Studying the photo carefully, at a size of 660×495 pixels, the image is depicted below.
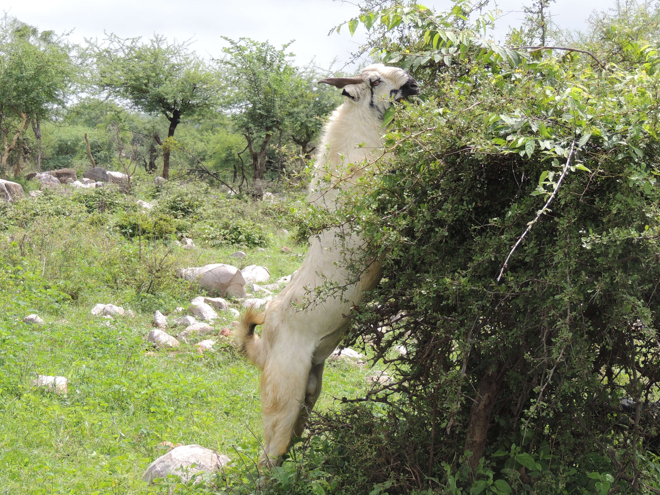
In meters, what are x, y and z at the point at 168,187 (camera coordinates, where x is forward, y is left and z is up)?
(16.73, 4.67, 1.74)

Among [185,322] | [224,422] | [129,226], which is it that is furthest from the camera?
[129,226]

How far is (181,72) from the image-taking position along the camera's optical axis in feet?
90.8

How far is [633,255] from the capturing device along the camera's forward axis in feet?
7.18

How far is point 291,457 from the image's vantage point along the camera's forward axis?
3.70m

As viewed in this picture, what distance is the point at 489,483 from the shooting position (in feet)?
9.43

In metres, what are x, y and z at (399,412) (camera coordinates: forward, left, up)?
(3.36, -0.41, -0.98)

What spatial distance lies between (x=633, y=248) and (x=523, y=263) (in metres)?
0.51

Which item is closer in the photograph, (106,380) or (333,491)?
(333,491)

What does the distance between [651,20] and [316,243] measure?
10.2 ft

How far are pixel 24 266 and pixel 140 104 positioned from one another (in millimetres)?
20195

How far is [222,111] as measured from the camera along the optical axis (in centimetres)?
2759

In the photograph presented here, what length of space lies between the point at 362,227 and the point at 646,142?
1290 mm

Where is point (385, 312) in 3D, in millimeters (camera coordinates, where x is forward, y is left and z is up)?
(3251, -316, -374)

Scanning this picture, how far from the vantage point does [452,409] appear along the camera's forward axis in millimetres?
2611

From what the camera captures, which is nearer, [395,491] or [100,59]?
[395,491]

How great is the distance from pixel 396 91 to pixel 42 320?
19.4 feet

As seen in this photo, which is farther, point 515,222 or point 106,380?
point 106,380

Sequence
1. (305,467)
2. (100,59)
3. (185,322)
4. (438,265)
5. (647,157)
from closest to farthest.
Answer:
(647,157), (438,265), (305,467), (185,322), (100,59)

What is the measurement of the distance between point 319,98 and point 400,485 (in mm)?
26136

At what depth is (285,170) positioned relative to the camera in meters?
3.68

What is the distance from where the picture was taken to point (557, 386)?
103 inches

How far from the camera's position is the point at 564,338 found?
7.27ft
